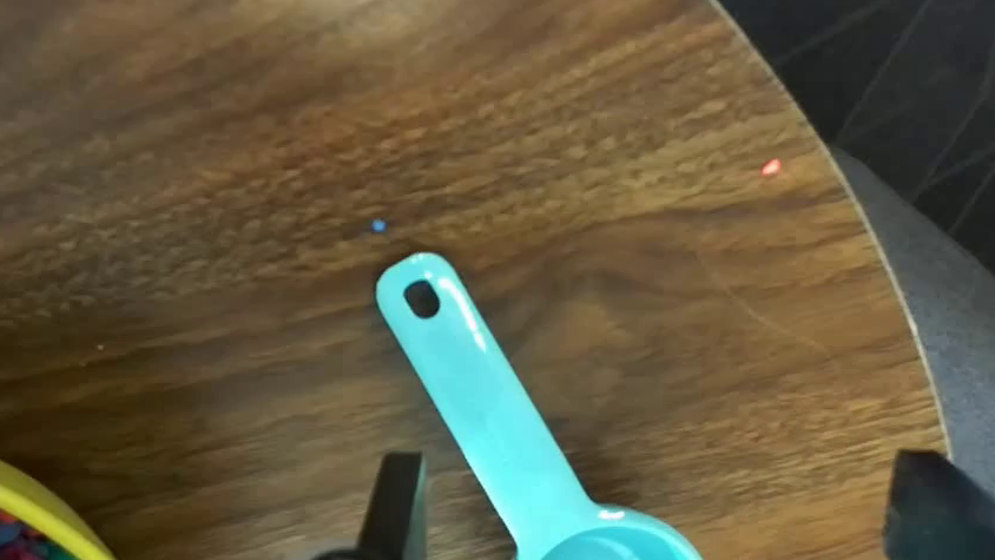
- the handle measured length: 9 centimetres.
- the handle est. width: 2 centimetres.
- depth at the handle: 23 centimetres.
